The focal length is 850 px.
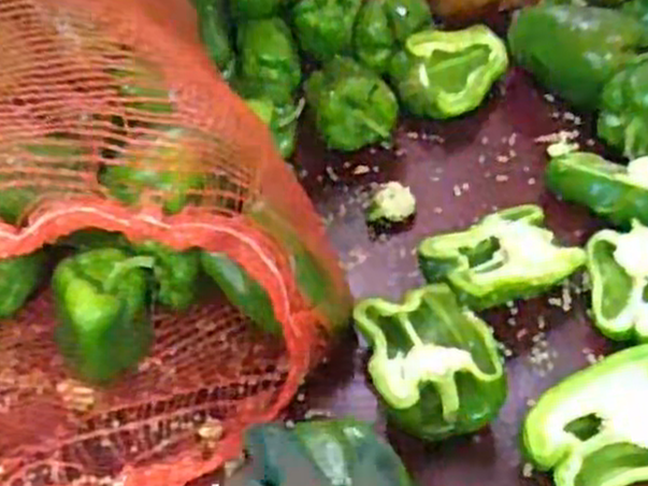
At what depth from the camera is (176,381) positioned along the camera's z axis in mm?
561

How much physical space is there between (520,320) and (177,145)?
25.7 cm

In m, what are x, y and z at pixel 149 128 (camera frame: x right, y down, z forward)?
(-0.104, -0.069, 0.510)

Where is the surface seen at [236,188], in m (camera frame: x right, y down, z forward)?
(-0.054, -0.033, 0.523)

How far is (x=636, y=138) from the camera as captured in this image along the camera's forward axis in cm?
65.5

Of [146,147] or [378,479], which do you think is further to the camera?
[146,147]

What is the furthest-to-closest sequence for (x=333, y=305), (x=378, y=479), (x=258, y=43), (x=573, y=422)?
(x=258, y=43), (x=333, y=305), (x=573, y=422), (x=378, y=479)

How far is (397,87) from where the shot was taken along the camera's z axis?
2.359 feet

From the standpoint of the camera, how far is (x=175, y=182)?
0.503m

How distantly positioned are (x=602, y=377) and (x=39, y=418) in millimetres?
352

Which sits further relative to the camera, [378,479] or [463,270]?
[463,270]

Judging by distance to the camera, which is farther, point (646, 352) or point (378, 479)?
point (646, 352)

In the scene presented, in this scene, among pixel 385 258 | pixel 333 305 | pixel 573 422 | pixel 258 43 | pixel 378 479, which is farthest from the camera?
pixel 258 43

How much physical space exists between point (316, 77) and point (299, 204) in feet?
0.745

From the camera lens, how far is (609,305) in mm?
565

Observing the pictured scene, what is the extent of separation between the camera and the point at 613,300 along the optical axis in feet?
1.862

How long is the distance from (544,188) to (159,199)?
32.0 centimetres

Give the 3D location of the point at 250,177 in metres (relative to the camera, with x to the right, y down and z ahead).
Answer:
(-0.046, -0.041, 0.538)

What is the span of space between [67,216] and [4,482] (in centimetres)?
16.2

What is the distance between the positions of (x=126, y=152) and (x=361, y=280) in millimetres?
202

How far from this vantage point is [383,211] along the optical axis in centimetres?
65.3

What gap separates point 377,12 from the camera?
2.425ft

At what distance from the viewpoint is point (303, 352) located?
535mm
